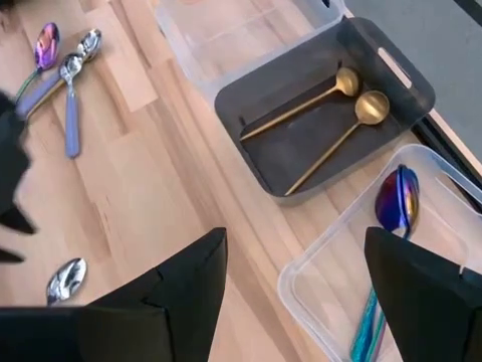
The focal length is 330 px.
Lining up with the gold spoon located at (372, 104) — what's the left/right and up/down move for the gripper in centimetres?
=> right 11.5 centimetres, up 0.6 centimetres
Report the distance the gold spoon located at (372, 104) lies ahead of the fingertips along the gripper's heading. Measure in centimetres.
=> about 31.2 centimetres
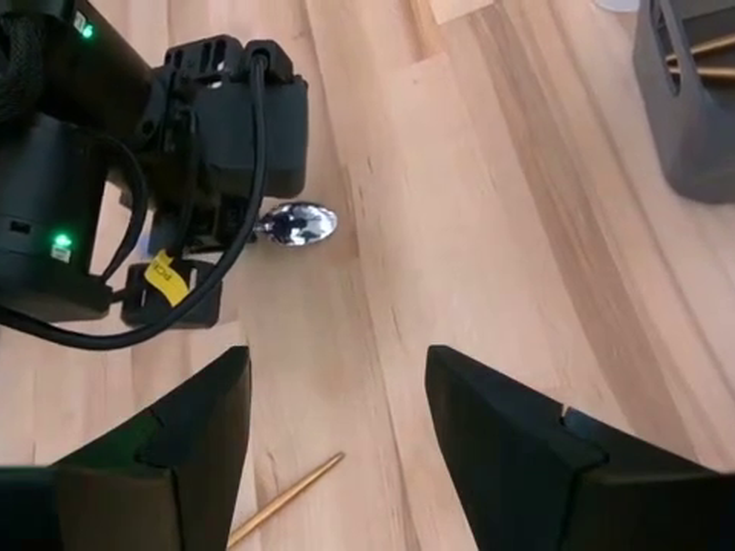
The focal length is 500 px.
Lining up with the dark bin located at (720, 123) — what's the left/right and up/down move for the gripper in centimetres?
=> right 17.3 centimetres, up 4.4 centimetres
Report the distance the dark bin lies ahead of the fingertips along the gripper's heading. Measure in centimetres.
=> about 12.8 centimetres
